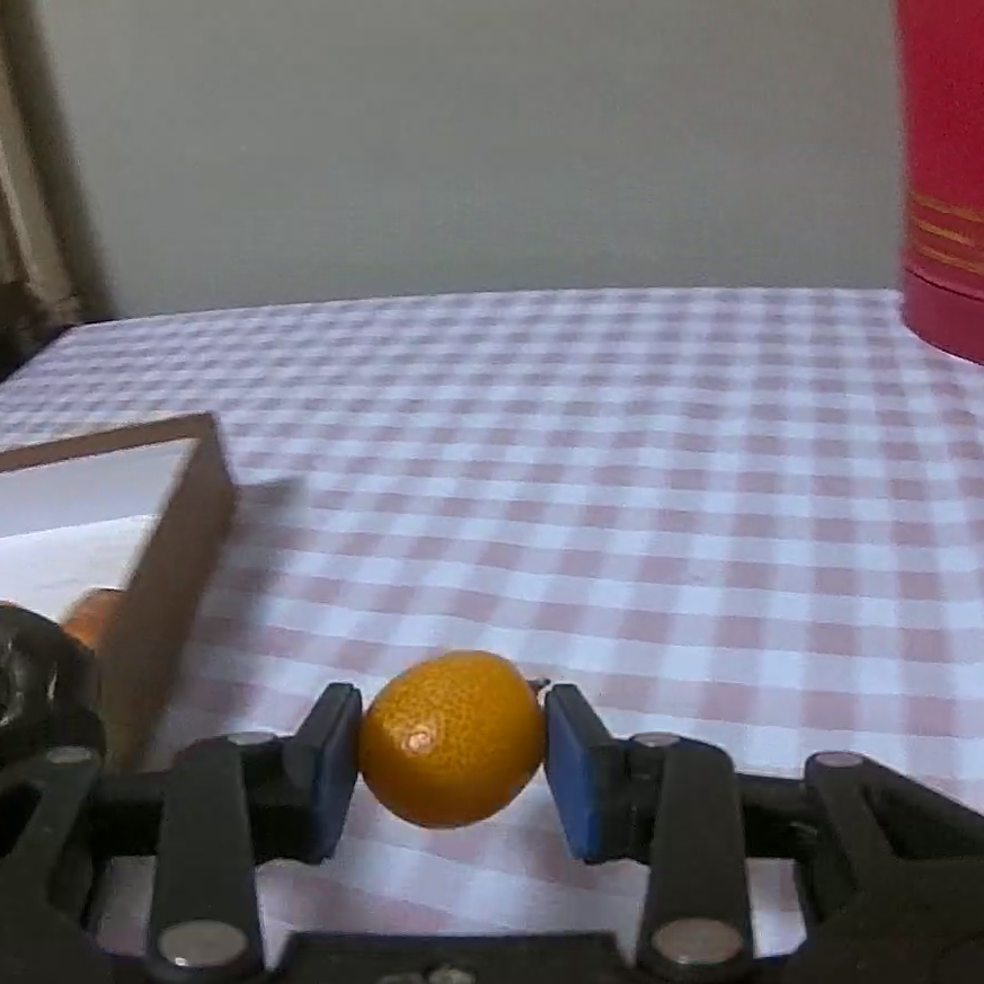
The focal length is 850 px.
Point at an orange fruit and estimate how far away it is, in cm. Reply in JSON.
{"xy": [452, 738], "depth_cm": 12.4}
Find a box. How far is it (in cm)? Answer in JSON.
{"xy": [170, 552], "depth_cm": 28.2}
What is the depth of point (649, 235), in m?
0.523
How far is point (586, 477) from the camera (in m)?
0.333
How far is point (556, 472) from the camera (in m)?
0.340
